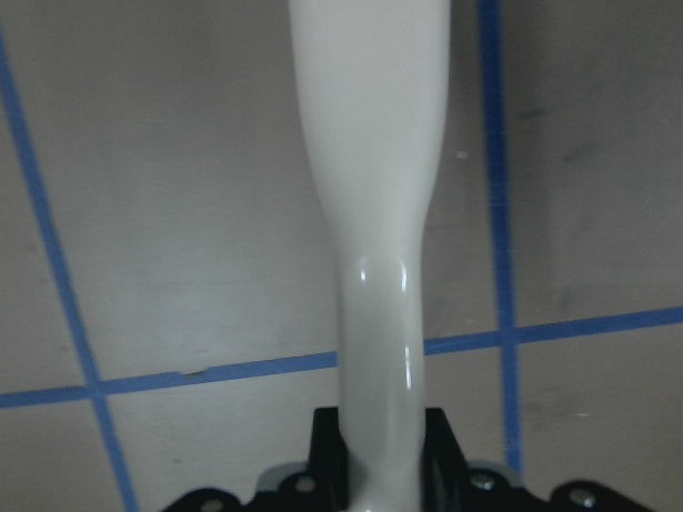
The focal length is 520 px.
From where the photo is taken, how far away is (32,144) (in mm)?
269

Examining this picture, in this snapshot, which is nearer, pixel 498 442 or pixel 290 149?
pixel 290 149

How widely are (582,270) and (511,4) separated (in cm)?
14.0

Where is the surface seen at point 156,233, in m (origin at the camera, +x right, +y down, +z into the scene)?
(-0.101, -0.012, 0.281)

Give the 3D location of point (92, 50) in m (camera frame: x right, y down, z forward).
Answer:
(-0.124, -0.102, 0.254)

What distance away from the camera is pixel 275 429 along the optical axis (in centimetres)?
31.5

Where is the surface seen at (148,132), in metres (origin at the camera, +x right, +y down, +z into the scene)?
(-0.100, -0.064, 0.265)

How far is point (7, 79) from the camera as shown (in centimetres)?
26.0

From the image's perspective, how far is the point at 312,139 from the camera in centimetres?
12.8

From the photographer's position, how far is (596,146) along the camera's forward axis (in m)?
0.260

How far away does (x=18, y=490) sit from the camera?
1.102 ft

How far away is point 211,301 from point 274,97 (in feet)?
0.386

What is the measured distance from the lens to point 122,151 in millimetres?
268

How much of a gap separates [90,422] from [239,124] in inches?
8.14

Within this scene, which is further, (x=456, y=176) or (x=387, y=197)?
(x=456, y=176)

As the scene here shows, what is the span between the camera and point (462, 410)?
0.306 meters

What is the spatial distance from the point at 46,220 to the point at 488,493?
0.878 feet

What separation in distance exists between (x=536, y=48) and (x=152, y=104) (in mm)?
192

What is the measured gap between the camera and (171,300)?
11.50 inches

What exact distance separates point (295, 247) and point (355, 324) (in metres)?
0.159

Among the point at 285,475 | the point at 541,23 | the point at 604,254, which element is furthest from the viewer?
the point at 604,254

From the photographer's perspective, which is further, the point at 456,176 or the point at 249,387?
the point at 249,387

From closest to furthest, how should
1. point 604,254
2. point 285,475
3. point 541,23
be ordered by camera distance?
point 285,475
point 541,23
point 604,254
